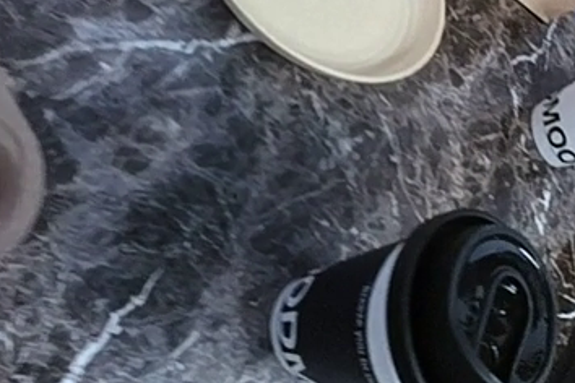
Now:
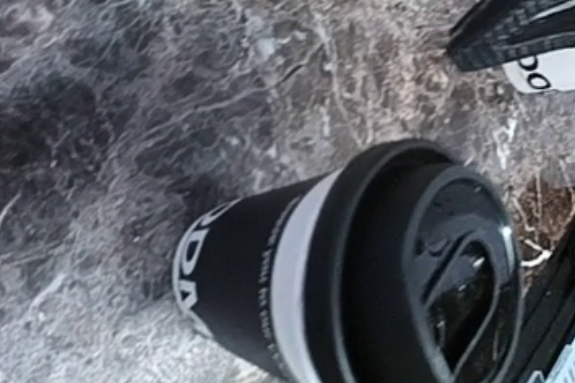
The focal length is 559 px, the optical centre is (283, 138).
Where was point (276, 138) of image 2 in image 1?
[357, 219]
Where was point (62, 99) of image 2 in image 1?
[191, 193]
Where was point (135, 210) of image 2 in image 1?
[252, 280]
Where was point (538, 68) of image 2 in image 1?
[567, 145]
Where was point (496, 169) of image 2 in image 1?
[535, 235]
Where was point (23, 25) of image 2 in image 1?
[157, 133]
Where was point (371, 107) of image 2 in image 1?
[429, 190]
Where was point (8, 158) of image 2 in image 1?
[152, 240]
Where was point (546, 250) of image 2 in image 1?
out of view
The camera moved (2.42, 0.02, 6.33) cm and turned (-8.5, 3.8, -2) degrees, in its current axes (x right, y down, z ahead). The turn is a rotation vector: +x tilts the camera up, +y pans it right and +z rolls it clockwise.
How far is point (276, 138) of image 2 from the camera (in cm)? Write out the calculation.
In image 1: (357, 219)
Lens distortion: small
Corrected for the turn = (357, 219) rotated by (8.5, -3.8, 2) degrees = (318, 137)
Parallax in x = 318 − 276 = 42 px
Pixels from centre = 318 − 283 = 35 px
Depth = (focal length × move right − pixels from centre × move ahead) ÷ parallax = (559 × 2.42 − 35 × 6.33) ÷ 42 = (1352.78 − 221.55) ÷ 42 = 1131.23 ÷ 42 = 26.9 cm
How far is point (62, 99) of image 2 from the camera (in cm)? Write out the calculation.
In image 1: (191, 193)
Lens distortion: too large to triangulate
Depth by eye ≈ 21.2 cm
